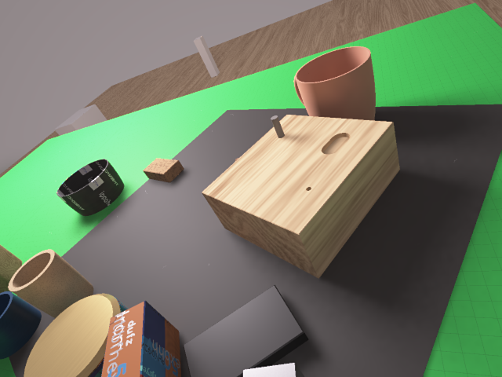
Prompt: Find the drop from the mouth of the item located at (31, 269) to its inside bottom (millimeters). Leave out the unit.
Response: 56

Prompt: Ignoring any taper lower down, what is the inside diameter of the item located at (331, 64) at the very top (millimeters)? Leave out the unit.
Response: 79

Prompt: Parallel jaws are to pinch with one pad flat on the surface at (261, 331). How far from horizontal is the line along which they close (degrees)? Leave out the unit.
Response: 90

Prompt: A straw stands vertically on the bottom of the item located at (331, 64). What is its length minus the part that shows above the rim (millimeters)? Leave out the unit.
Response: 78

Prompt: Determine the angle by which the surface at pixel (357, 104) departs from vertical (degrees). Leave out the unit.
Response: 4

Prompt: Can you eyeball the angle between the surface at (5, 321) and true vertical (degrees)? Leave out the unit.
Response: 0

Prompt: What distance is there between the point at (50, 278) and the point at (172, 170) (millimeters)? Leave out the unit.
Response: 209

